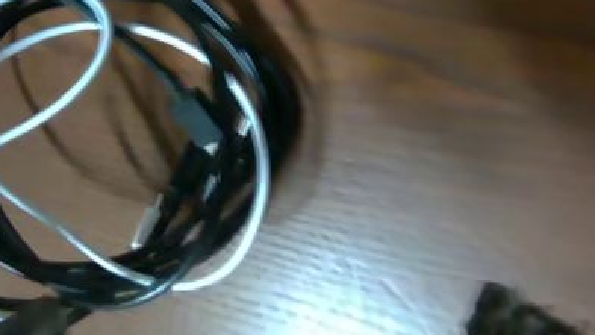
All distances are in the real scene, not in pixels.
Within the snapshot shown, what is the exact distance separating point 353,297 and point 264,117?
73 millimetres

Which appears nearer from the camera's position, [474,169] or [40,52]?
[474,169]

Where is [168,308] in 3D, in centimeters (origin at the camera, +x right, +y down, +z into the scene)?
(-5.7, 6.2, 21.1)

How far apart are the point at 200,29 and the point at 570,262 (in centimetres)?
13.8

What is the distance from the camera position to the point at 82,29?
7.89 inches

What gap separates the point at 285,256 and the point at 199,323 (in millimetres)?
52

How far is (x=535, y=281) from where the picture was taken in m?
0.160

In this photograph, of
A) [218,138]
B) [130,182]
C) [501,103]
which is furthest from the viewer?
[130,182]

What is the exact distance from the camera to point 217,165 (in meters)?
0.169

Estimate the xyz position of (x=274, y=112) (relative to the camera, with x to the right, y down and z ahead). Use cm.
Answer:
(-0.9, -2.0, 18.0)

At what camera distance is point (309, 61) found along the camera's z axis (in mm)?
179

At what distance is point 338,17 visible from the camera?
173mm

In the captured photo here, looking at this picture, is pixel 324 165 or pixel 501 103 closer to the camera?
pixel 501 103

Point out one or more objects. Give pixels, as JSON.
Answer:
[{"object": "cables", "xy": [203, 122]}]

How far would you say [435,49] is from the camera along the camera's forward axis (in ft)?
0.537

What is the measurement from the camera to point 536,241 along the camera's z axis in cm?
15.9

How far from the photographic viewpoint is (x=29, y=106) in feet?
0.753

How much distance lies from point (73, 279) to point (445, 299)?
0.128 meters
